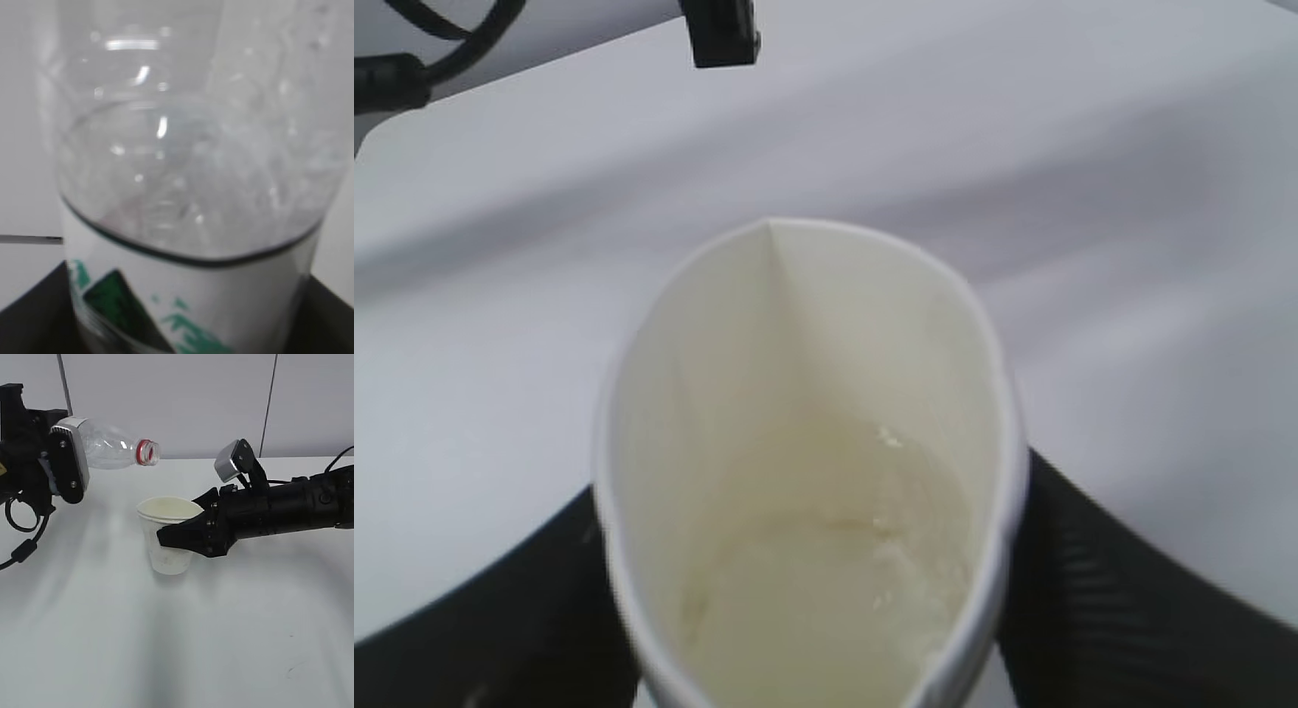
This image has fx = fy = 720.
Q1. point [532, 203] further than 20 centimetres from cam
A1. yes

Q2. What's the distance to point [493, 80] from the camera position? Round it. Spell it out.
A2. sixty-six centimetres

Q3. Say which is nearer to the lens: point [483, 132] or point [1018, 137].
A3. point [1018, 137]

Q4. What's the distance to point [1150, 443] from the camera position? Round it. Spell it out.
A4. twenty-four centimetres

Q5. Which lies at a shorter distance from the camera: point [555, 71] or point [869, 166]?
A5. point [869, 166]

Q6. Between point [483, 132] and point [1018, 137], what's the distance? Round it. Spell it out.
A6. forty-two centimetres

